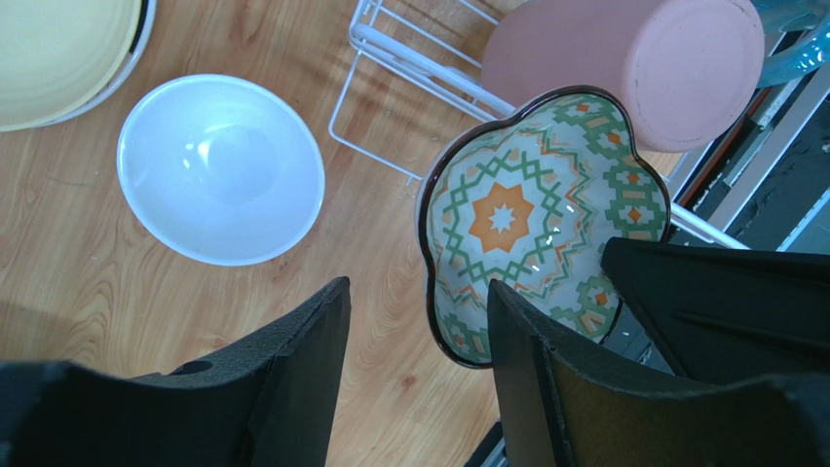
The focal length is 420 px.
How far must the jaws travel forward to reach the level of the white bowl located at (223, 179)? Answer: Around 137 mm to go.
Left or right of the gripper: the white bowl located at (223, 179)? Answer: It's left for the white bowl located at (223, 179).
